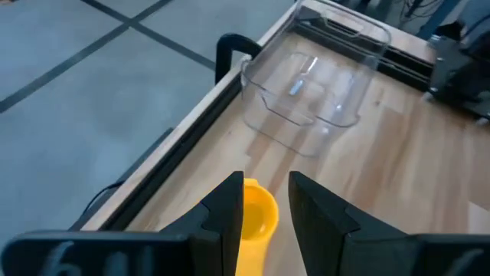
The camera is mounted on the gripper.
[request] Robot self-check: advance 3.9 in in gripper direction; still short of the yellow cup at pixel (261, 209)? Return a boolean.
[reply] True
